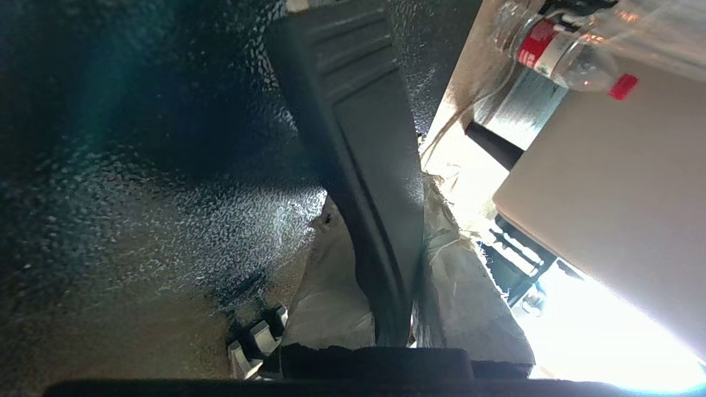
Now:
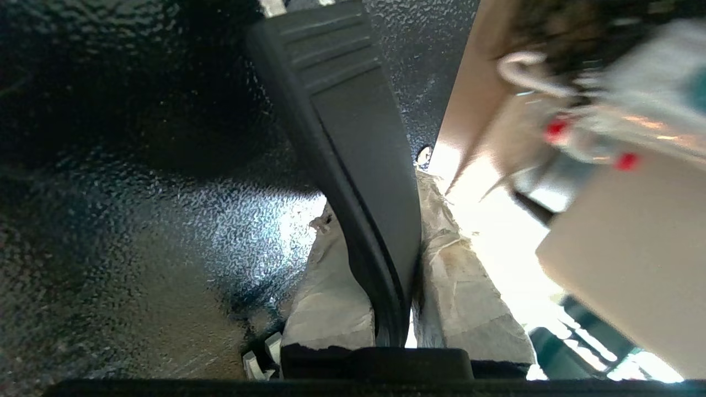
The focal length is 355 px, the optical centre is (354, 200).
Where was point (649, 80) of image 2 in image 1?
out of view
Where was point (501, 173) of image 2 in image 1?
[458, 106]
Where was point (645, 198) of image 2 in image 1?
[637, 132]
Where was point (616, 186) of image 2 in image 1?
[601, 118]
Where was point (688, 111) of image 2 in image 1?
out of view
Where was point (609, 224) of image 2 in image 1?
[590, 165]
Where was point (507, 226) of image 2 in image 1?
[459, 163]
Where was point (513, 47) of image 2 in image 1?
out of view
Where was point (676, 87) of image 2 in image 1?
out of view
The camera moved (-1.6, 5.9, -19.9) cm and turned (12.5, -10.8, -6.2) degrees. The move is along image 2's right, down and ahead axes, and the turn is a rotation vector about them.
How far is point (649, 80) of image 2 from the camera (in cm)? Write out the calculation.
Same point in image 1: out of view, so can't triangulate
Depth ≈ 47.9 cm
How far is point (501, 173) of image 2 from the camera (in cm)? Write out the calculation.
Same point in image 1: (458, 106)
Lens distortion: small
Without the rotation = (458, 106) rotated by (-12.5, 10.8, 6.2) degrees = (537, 197)
Shift in x = 537 - 501 = 36 px
Pixels from centre = 537 - 354 = 183 px
Depth = (focal length × move right - pixels from centre × move ahead) / shift = (355 × (-1.6) - 183 × (-19.9)) / 36 = (-568 - (-3641.7)) / 36 = 3073.7 / 36 = 85.4 cm
